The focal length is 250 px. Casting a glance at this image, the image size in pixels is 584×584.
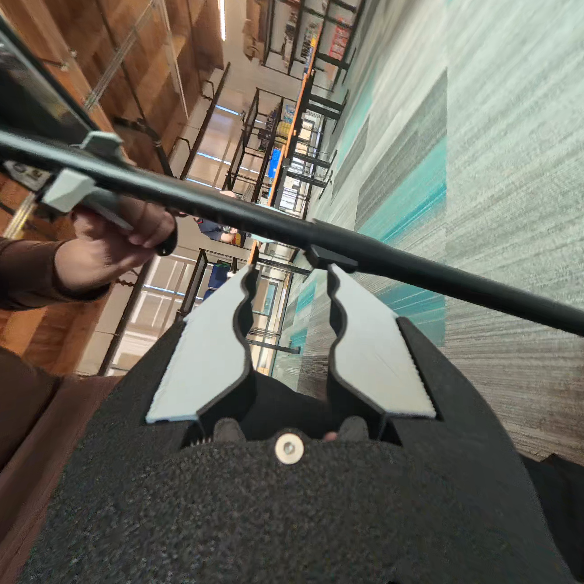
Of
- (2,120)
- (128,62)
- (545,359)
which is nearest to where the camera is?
(2,120)

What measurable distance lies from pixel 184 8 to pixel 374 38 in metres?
4.06

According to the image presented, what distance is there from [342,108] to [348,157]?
1865mm

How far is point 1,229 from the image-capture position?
2466mm

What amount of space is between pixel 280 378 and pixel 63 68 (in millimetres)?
4010

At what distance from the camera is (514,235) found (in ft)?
2.17

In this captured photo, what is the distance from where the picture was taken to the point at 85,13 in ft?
9.60

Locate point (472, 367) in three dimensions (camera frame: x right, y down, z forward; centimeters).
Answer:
(50.5, 21.1, 68.6)

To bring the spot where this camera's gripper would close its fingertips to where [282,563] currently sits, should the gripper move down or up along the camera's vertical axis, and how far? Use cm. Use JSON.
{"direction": "down", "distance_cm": 5.6}

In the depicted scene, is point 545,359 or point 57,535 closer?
point 57,535

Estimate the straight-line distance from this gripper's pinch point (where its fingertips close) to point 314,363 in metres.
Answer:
2.04

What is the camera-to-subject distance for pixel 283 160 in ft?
10.49

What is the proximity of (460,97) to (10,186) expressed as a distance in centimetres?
396.0

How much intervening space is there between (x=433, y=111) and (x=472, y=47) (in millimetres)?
236

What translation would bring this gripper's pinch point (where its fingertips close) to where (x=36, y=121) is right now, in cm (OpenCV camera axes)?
(-23.2, -14.1, 7.1)

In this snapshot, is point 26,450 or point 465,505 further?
point 26,450

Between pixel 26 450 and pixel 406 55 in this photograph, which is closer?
pixel 26 450

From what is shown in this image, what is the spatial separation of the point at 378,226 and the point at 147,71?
18.090ft

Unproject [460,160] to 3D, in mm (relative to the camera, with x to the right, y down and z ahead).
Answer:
(650, -506, 945)

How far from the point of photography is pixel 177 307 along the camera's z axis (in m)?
4.80

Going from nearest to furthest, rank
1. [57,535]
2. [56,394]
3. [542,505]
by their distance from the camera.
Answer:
[57,535]
[56,394]
[542,505]

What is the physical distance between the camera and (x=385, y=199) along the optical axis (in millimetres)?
1528

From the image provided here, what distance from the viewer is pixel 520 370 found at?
0.57 metres

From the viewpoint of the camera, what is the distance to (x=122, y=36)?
318.0cm

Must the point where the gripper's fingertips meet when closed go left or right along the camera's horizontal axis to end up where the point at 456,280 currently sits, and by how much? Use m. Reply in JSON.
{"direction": "right", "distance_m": 0.159}

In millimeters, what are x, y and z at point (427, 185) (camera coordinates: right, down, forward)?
(620, -486, 1121)

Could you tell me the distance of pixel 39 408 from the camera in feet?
0.82
